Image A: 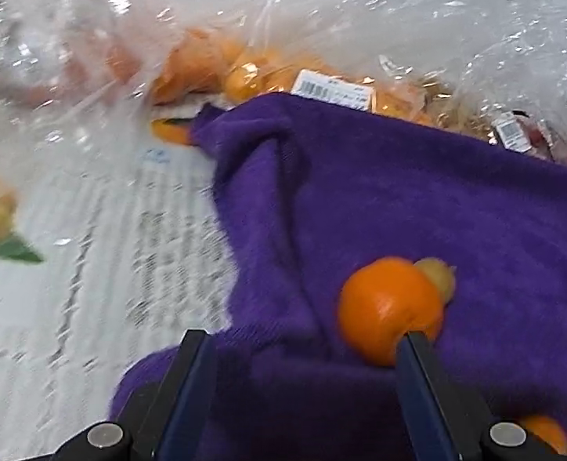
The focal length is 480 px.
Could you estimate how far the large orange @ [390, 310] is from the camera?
About 17.2cm.
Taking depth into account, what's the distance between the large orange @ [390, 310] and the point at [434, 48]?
About 28.9cm.
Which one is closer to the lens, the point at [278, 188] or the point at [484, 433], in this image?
The point at [484, 433].
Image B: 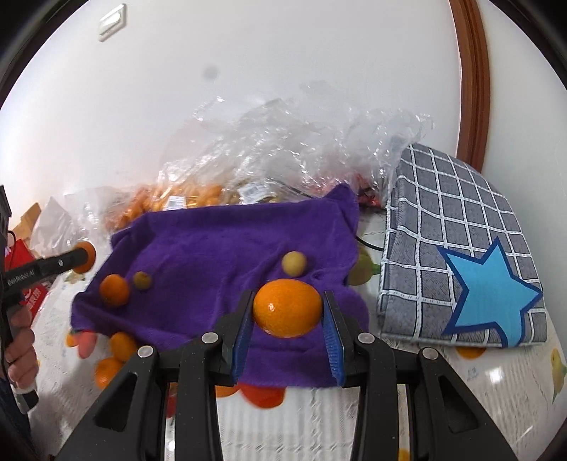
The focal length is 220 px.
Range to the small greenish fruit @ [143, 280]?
About 23.5cm.
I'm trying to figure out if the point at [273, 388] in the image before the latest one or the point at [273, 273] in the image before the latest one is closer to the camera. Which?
The point at [273, 388] in the image before the latest one.
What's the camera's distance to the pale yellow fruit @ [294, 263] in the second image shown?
About 23.1cm.
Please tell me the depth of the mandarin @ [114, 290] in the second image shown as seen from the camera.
About 20.4cm.
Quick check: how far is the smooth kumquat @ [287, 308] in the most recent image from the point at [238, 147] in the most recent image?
About 35.0cm.
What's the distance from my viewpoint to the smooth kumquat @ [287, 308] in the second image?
About 10.1cm.
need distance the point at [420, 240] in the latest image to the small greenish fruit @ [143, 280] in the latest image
About 34.9cm.
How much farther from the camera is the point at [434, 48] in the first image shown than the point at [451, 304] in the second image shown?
21.5cm.
